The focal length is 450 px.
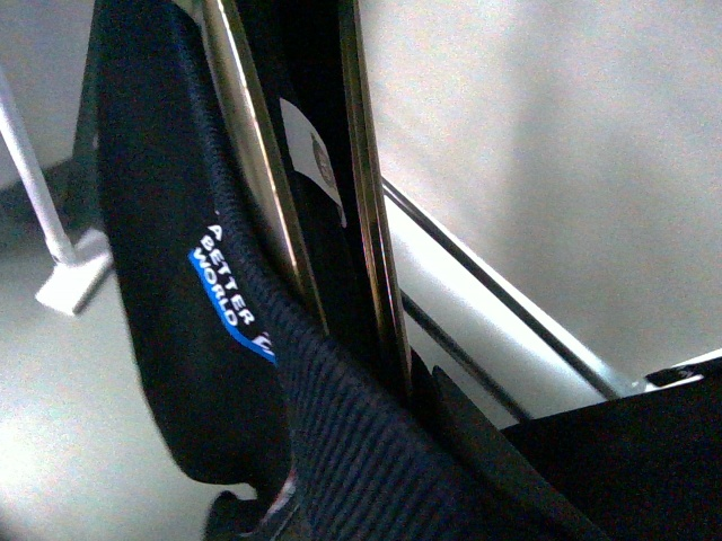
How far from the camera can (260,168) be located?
0.075 meters

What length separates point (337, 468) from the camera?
0.216 ft

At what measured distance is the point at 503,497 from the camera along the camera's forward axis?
6.2 cm

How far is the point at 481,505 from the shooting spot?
60mm

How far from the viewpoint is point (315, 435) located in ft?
0.225

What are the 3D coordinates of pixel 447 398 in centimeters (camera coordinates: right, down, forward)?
(1.5, 2.1, 7.7)

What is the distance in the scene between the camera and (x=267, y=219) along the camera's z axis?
7.3 cm

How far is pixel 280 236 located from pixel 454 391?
4.0 centimetres

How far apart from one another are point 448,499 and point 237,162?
0.204ft

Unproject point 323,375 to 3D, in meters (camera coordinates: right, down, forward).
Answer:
(-0.006, 0.015, 0.066)

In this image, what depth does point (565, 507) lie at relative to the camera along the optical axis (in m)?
0.059

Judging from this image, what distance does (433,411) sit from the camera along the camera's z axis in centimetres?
7.8

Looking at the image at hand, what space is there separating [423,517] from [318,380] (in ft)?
0.076
